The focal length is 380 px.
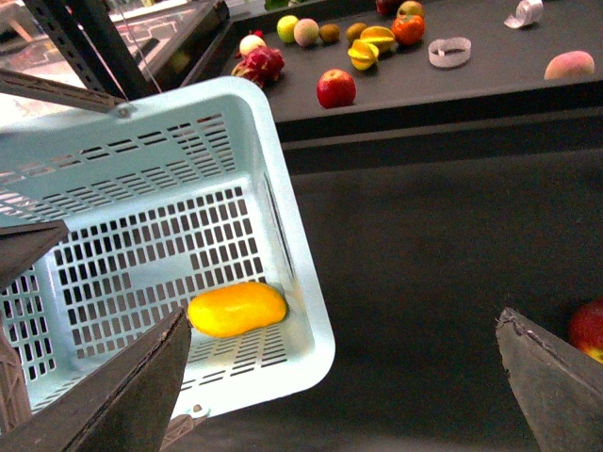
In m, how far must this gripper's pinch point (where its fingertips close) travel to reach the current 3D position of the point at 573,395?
0.055

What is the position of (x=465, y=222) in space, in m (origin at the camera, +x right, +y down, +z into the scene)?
(0.265, -0.012, 0.604)

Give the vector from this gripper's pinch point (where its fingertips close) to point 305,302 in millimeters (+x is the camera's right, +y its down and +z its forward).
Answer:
(-5, 39, 216)

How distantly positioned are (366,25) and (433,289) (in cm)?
92.9

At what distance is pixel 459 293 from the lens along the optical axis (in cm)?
53.3

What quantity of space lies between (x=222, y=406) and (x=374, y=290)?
321mm

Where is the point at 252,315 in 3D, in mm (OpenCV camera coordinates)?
(-60, 104, 454)

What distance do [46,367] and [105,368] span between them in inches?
20.30

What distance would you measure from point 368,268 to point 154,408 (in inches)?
20.83

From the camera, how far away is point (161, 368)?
8.4cm

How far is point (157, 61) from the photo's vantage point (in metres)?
1.040

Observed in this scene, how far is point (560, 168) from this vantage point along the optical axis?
2.051 feet

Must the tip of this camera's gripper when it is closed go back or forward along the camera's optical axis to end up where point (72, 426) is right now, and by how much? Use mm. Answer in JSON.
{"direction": "back", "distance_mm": 40}

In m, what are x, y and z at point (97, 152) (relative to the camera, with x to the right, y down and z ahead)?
(-0.194, -0.074, 0.353)

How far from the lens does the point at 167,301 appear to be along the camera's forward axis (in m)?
0.502

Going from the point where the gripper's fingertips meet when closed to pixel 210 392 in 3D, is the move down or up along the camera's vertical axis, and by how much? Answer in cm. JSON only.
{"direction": "down", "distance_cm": 11.7}

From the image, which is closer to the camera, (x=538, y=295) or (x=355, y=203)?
(x=538, y=295)

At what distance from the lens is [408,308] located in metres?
0.536

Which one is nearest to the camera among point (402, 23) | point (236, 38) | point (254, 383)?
point (254, 383)

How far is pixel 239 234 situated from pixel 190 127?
7.61 inches

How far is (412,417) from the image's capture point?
44.6cm

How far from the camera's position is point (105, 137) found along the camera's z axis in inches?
13.02

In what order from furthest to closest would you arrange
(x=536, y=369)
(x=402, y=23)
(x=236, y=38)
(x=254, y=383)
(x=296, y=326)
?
(x=236, y=38)
(x=402, y=23)
(x=296, y=326)
(x=254, y=383)
(x=536, y=369)

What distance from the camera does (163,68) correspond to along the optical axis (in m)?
1.024

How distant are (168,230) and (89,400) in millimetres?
475

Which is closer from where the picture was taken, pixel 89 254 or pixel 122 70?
pixel 89 254

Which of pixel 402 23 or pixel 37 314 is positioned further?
pixel 402 23
